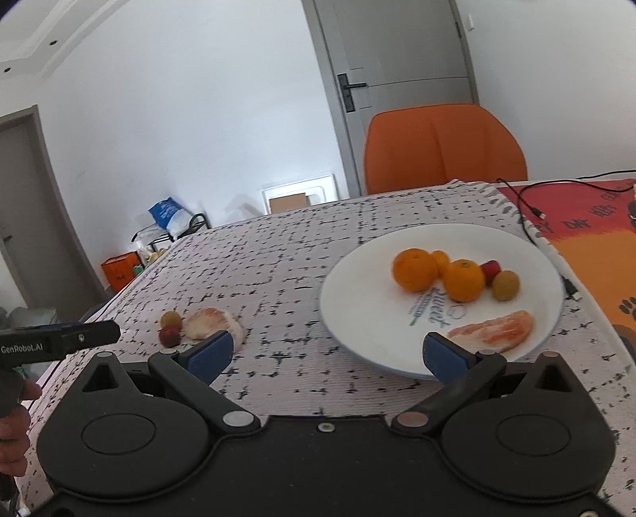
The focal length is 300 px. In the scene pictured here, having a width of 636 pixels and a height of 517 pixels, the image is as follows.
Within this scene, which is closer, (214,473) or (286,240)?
(214,473)

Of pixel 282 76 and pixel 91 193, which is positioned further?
pixel 91 193

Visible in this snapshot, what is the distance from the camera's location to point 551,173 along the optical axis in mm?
883

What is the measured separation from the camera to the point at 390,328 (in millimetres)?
239

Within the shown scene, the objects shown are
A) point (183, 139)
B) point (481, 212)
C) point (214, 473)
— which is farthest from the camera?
point (183, 139)

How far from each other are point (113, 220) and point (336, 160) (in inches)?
75.58

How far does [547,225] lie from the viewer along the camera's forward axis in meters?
0.331

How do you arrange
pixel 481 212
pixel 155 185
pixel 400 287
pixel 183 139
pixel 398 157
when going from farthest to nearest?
pixel 155 185 > pixel 183 139 > pixel 398 157 > pixel 481 212 > pixel 400 287

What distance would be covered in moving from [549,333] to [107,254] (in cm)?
300.1

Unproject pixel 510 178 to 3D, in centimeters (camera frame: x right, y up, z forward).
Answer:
(49.5, 22.8, 66.8)

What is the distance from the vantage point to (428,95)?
4.681ft

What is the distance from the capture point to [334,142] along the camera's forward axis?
1.642 metres

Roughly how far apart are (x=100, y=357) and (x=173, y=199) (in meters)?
2.178

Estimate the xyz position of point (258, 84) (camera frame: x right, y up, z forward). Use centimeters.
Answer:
(-40.6, 105.8, 149.7)

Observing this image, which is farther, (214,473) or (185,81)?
(185,81)

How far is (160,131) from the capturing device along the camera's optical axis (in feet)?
5.479

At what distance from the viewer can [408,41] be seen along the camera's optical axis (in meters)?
1.280

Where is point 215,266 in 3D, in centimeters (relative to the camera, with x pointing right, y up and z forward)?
(-17.3, -0.6, 43.9)

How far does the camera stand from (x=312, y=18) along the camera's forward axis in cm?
125.8

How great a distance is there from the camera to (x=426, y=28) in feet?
4.001

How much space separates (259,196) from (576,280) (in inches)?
72.30

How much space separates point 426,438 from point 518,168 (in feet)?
2.750

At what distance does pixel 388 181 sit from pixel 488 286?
52.6cm
